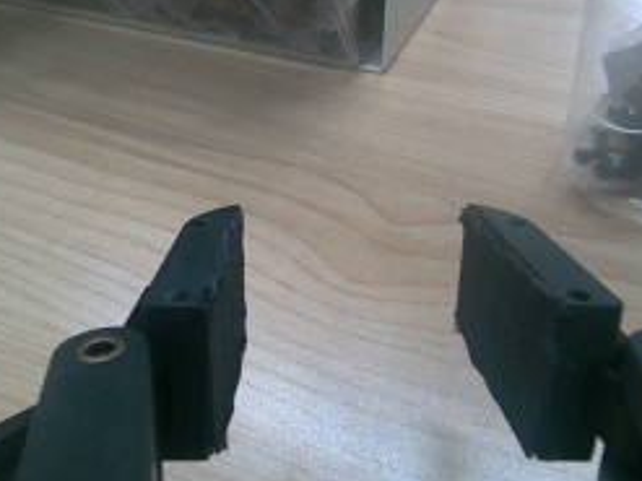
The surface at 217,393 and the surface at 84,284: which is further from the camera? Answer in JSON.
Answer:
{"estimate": "surface at 84,284"}
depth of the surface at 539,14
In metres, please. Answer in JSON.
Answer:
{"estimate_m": 0.248}
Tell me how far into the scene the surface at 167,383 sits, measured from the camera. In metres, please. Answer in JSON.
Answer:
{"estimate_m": 0.075}
